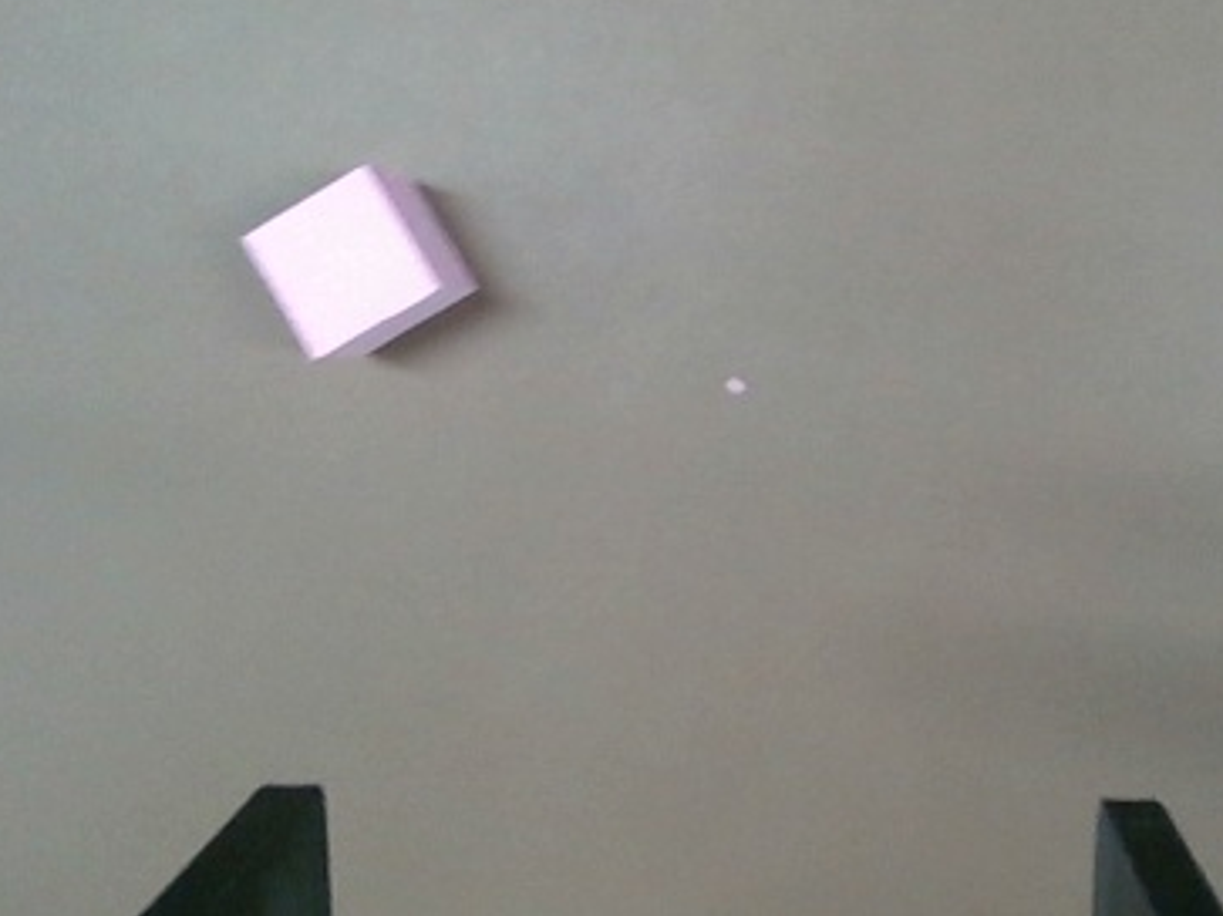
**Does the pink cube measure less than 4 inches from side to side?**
yes

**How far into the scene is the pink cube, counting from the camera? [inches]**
20.6 inches

